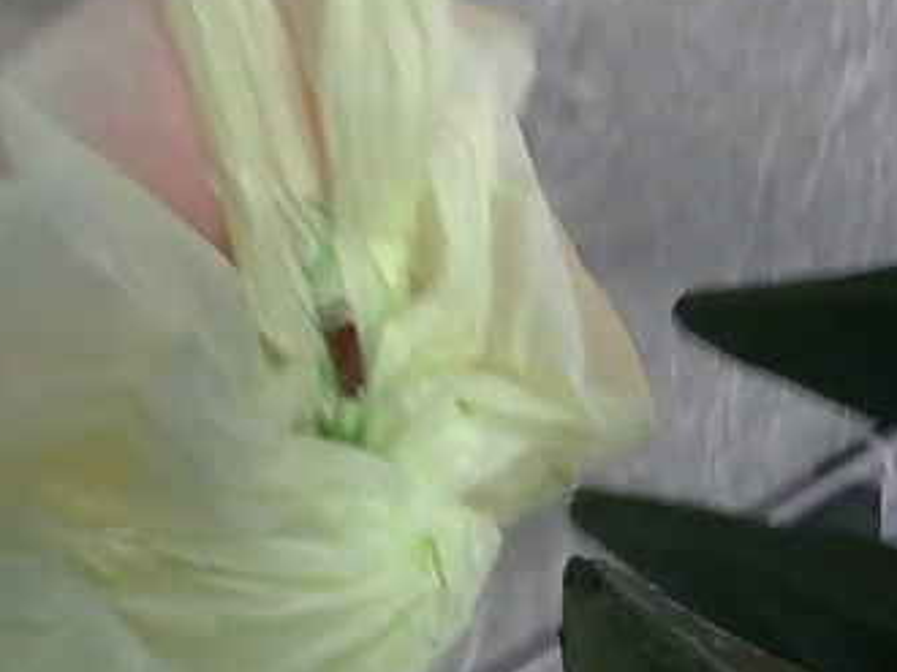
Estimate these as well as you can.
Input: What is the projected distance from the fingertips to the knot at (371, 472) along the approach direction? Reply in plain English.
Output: The approach-axis offset between the TCP and the knot at (371, 472) is 6.5 centimeters.
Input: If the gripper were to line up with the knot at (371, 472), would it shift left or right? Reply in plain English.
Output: The side of the gripper that the knot at (371, 472) is on is the right.
